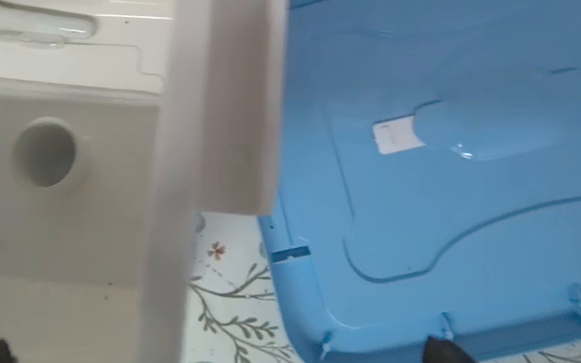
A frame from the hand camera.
Please tell me the depth of pixel (457, 170) as seen from the camera. Reply in plain English.
Answer: About 0.309 m.
Please tell me the depth of pixel (127, 50) as seen from the camera. Reply in plain English.
Answer: About 0.314 m.
Please tell me the depth of pixel (36, 248) as seen from the camera. Reply in plain English.
Answer: About 0.294 m.
Please tell me the depth of pixel (369, 56) as seen from the camera. Reply in plain English.
Answer: About 0.315 m.
